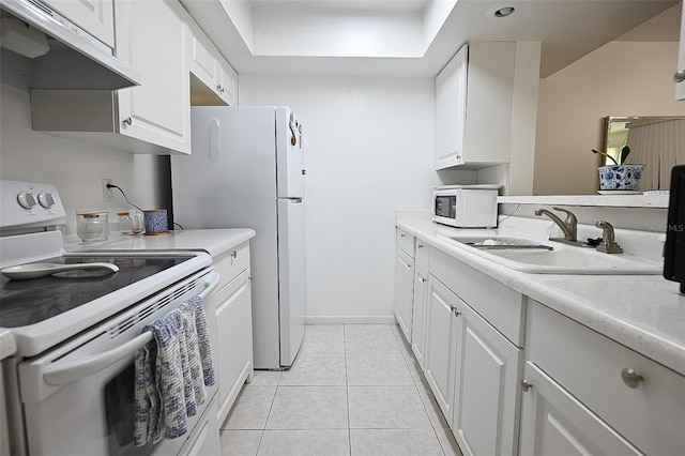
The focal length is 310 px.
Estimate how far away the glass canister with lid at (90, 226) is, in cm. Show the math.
Edge pixels: (76, 226), (108, 226)
Real span ≈ 13.8 cm
Span in pixels = 108 − 76 = 32 px
Depth = focal length × real span ÷ span in pixels = 310 × 13.8 ÷ 32 = 133.7 cm
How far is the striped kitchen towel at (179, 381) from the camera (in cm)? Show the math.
Edge pixels: (176, 307), (174, 439)
Real span ≈ 29.1 cm
Span in pixels = √((176 − 174)² + (439 − 307)²) = 132 px
Depth = focal length × real span ÷ span in pixels = 310 × 29.1 ÷ 132 = 68.3 cm
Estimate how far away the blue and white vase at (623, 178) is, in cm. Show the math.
Edge pixels: (598, 171), (643, 171)
Real span ≈ 18.9 cm
Span in pixels = 643 − 598 = 45 px
Depth = focal length × real span ÷ span in pixels = 310 × 18.9 ÷ 45 = 130.2 cm
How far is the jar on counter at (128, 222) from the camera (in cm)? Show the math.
Edge pixels: (117, 222), (143, 222)
Real span ≈ 13.7 cm
Span in pixels = 143 − 117 = 26 px
Depth = focal length × real span ÷ span in pixels = 310 × 13.7 ÷ 26 = 163.3 cm
